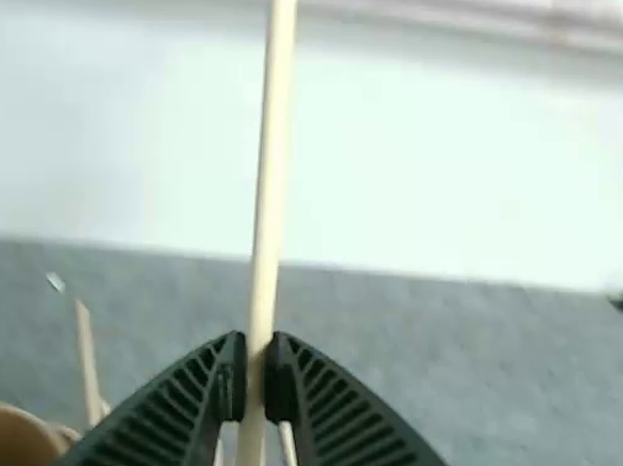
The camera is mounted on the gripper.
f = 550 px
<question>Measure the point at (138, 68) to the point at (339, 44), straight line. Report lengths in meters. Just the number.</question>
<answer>0.139</answer>
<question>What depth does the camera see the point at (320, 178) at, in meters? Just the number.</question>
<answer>0.450</answer>
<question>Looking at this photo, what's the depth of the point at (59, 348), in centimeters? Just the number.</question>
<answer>41.5</answer>
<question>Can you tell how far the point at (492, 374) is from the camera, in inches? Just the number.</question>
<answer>18.1</answer>
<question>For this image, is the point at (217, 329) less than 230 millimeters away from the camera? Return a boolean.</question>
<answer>False</answer>
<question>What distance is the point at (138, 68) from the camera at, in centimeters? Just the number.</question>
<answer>38.5</answer>
